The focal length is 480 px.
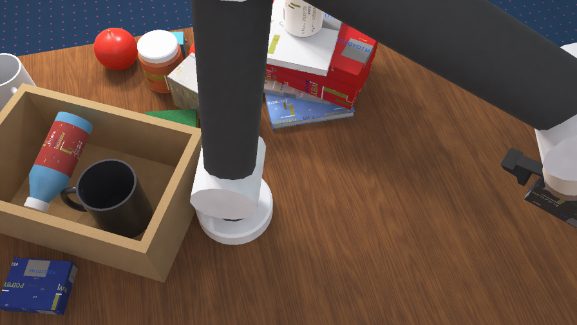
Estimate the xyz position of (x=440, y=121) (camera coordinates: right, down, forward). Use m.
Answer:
(0.277, -0.075, 0.872)

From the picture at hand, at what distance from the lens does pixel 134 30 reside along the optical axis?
7.479 ft

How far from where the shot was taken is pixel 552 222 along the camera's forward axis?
771mm

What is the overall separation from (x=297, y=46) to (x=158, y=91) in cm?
28.1

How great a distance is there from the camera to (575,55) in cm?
44.2

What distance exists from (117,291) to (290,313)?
0.26m

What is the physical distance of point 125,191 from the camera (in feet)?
2.52

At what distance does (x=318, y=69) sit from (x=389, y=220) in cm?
26.7

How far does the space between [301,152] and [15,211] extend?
439mm

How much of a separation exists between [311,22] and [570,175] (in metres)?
0.45

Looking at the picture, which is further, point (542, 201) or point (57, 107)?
point (57, 107)

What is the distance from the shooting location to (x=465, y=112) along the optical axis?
2.900 feet

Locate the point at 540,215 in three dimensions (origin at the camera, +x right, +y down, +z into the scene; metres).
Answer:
(0.410, 0.085, 0.778)

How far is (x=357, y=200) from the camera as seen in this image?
30.84 inches

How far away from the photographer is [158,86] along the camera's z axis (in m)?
0.87

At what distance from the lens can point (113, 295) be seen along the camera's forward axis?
2.278 feet

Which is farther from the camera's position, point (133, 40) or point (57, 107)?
point (133, 40)

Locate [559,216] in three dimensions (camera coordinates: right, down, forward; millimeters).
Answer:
(381, 75, 671)

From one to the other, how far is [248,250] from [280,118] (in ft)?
0.81

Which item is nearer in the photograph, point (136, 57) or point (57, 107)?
point (57, 107)

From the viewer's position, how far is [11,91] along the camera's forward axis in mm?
788

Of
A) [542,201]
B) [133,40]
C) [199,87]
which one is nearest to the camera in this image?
[199,87]

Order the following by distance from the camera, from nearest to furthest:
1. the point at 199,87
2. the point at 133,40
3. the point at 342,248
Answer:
1. the point at 199,87
2. the point at 342,248
3. the point at 133,40
